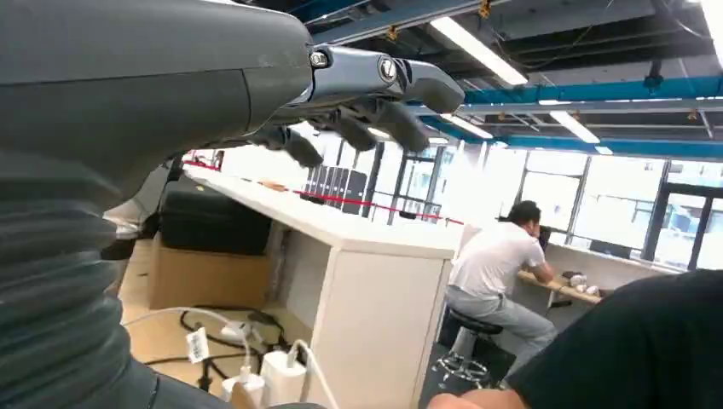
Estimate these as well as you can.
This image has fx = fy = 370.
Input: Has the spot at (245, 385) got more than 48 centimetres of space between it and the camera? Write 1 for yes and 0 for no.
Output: 0
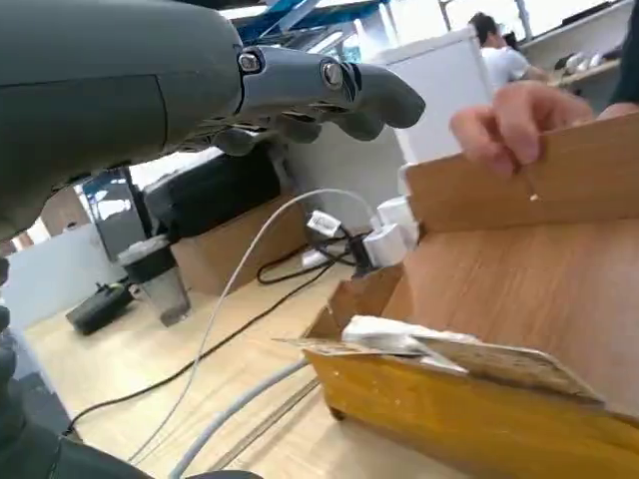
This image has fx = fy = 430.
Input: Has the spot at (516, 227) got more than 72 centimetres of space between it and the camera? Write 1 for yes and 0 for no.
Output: 0
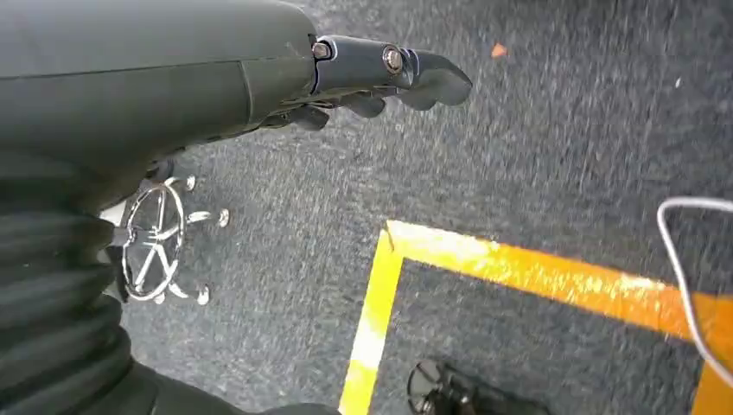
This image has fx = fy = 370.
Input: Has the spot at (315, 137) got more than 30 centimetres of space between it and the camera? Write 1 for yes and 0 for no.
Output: 1
